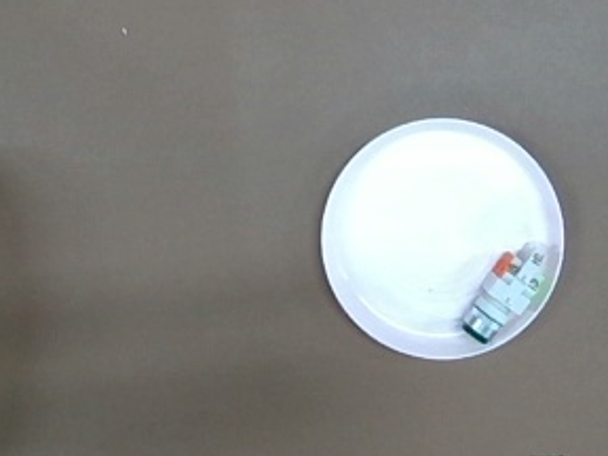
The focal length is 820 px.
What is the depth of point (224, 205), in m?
0.649
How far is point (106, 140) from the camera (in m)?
0.651
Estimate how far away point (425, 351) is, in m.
0.630
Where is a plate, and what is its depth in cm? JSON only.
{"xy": [435, 197], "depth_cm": 63.6}
